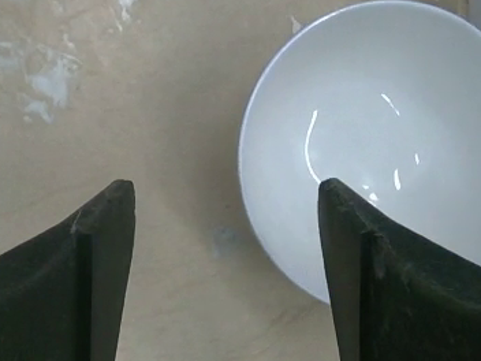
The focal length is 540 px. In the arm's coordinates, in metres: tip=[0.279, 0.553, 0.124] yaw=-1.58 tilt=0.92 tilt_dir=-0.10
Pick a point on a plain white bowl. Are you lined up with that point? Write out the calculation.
Plain white bowl: pixel (391, 138)
Going straight down, the gripper lands at: (202, 170)
Error right in the image ≈ 0.078 m
Error up in the image ≈ 0.015 m
Image right, in the arm's axes = (cos(yaw), sin(yaw)) = (cos(-1.58), sin(-1.58)) = (-0.009, -1.000)
Image up, in the arm's axes = (-sin(yaw), cos(yaw)) = (1.000, -0.009)
Move = error right × image right + error up × image up = 0.078 × (-0.009, -1.000) + 0.015 × (1.000, -0.009) = (0.014, -0.078) m
Goal = tip + move = (0.279, 0.553) + (0.014, -0.078) = (0.293, 0.475) m
Length of the move = √(0.014² + (-0.078)²) = 0.079 m
Lined up (within 0.02 m)? 0.079 ≥ 0.02, so no
